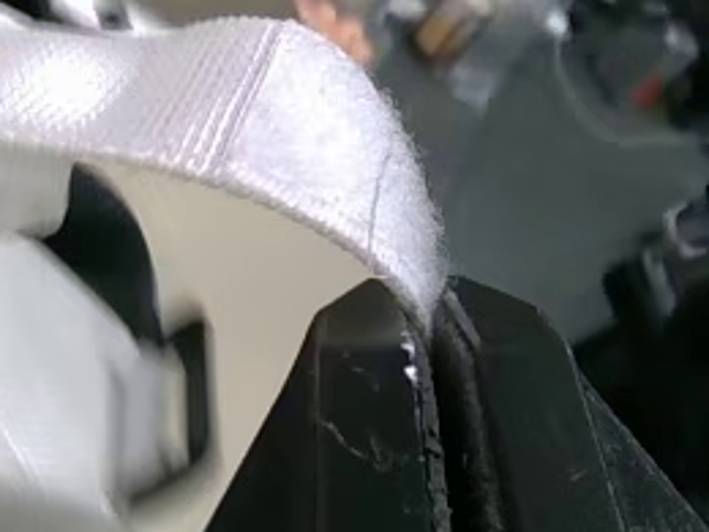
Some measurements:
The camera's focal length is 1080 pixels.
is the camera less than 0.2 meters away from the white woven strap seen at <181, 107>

Yep

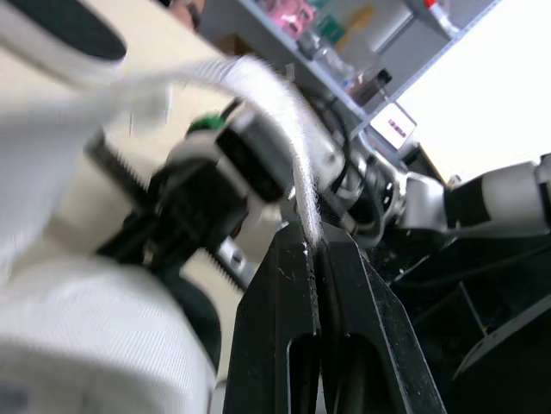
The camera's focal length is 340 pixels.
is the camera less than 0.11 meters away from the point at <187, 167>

Nope

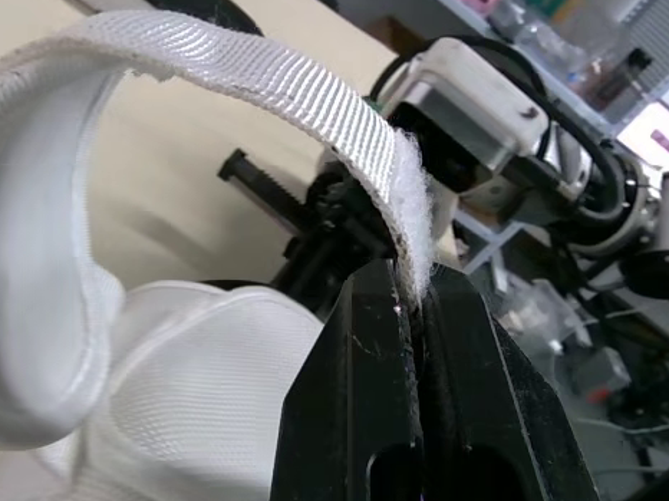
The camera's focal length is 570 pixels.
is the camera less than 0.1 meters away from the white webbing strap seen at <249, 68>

Yep

